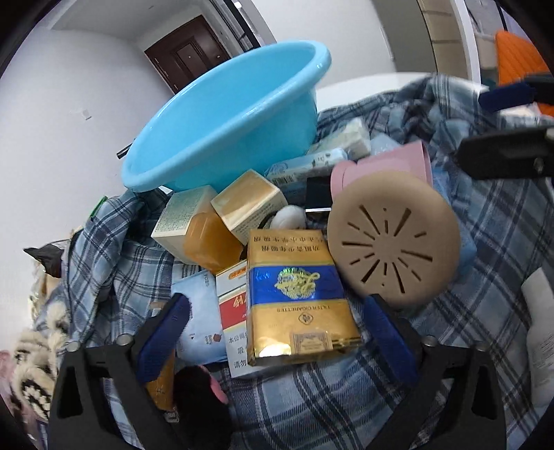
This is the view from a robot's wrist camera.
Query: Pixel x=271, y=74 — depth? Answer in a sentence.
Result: Pixel x=271, y=74 is at a depth of 11.1 in.
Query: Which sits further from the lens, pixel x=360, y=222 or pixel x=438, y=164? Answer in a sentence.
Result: When pixel x=438, y=164 and pixel x=360, y=222 are compared by camera distance, the farther is pixel x=438, y=164.
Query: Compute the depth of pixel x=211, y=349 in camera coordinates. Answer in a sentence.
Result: The range from the camera to pixel x=211, y=349 is 5.1 in.
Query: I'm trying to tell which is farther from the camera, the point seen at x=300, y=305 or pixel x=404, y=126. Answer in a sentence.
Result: Between the point seen at x=300, y=305 and pixel x=404, y=126, the object deeper in the scene is pixel x=404, y=126.
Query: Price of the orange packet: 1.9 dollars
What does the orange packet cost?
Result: The orange packet costs 1.9 dollars.
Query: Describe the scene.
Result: A pile of small boxes, packets and other items lies on a dark plaid cloth, with an orange packet with a blue label in front. A light blue tub sits behind the pile, and dark gripper parts show at the edges. A brown door and pale walls are in the background.
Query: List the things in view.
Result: There is a blue tub, an orange packet with a blue label, a round tan object, a pink object, several small boxes, a plaid cloth, a black-and-white fuzzy item and a brown door.
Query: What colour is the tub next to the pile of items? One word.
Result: Blue
